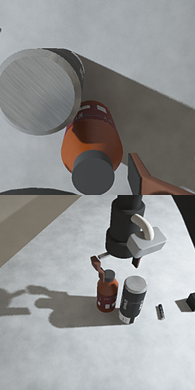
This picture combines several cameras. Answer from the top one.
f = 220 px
hmm, the bottle... left of my hand or right?

right

Tell me how much farther the gripper must advance to line up with the bottle. I need it in inches.

0.8

